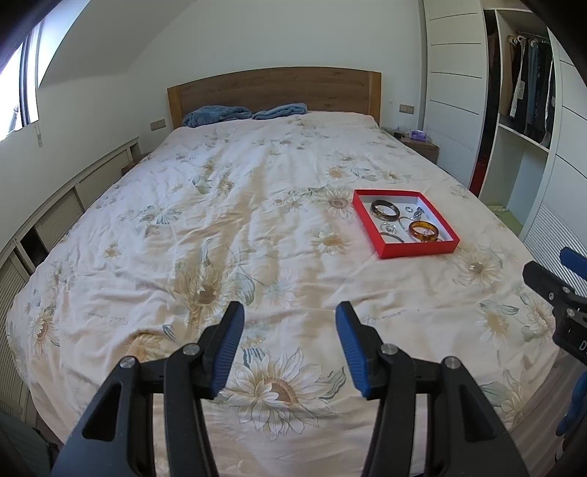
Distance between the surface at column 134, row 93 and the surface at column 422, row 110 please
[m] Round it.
2.8m
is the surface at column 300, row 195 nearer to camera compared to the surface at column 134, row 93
Yes
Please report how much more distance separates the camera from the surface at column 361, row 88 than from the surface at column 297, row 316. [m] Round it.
1.2m
